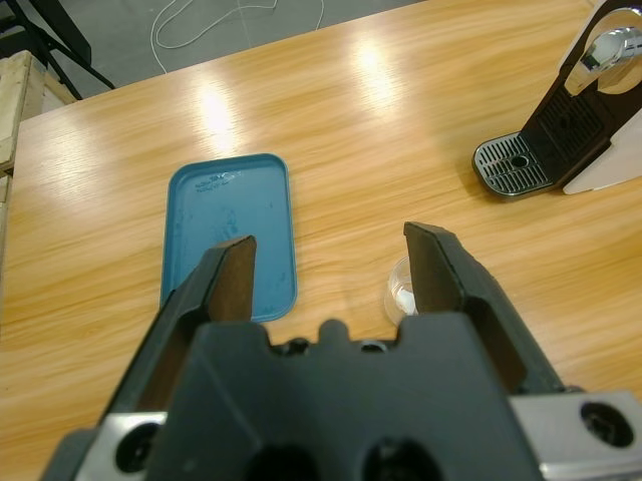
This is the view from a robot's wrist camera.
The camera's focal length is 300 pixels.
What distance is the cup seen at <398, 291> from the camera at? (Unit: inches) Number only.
14.0

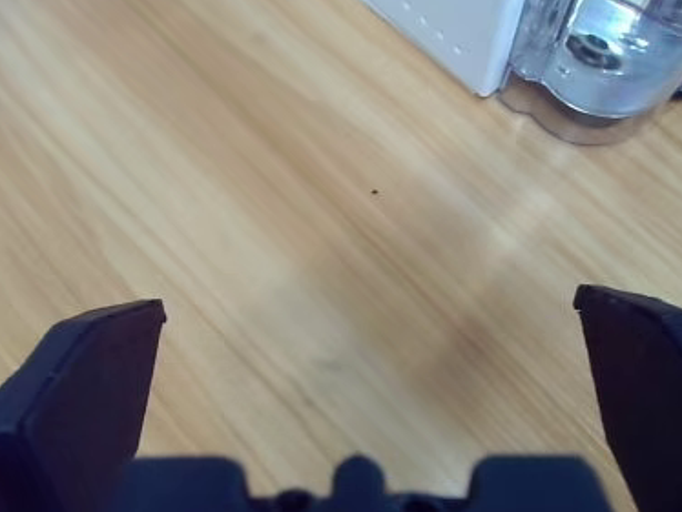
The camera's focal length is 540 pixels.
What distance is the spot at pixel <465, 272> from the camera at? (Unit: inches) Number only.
10.4

